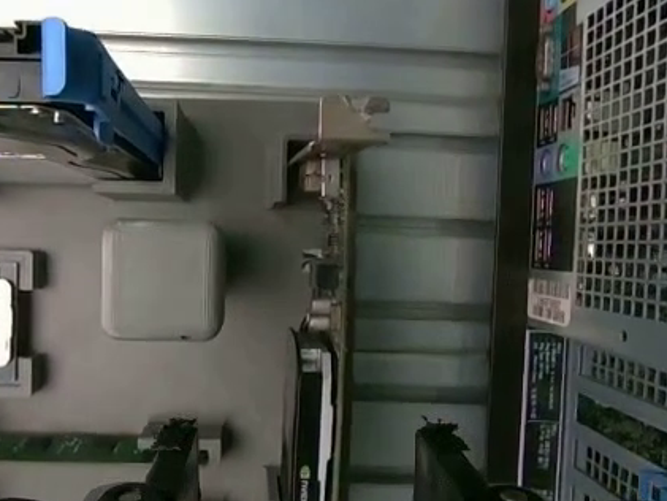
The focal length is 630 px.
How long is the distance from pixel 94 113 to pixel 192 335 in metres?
0.060

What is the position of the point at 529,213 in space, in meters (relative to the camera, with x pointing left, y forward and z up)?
(-0.087, 0.289, 0.017)

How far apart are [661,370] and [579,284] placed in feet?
0.185

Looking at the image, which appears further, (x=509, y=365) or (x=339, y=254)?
(x=509, y=365)

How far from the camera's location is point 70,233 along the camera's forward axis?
0.907 ft

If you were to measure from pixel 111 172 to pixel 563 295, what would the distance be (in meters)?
0.182

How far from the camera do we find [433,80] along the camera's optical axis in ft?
0.988

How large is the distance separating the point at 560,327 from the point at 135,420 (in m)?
0.191

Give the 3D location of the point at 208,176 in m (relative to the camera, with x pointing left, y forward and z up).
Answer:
(0.058, 0.285, 0.034)

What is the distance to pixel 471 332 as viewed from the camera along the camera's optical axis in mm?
305

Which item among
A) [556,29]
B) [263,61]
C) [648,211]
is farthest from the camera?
[263,61]

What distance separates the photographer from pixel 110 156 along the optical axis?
190 millimetres

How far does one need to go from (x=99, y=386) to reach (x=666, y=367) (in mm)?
226

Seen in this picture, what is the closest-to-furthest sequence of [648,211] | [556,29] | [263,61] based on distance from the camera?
[648,211] < [556,29] < [263,61]

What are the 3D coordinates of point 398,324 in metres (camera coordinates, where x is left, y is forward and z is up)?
(-0.030, 0.301, -0.035)

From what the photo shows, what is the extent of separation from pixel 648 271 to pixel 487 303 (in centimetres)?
10.4

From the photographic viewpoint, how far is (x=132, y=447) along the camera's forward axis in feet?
0.879

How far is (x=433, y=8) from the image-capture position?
30.0cm

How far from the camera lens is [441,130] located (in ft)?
0.990

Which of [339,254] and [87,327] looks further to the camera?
[87,327]

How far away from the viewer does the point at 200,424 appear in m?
0.286

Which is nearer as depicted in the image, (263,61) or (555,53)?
(555,53)

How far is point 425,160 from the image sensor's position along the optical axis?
0.989 ft
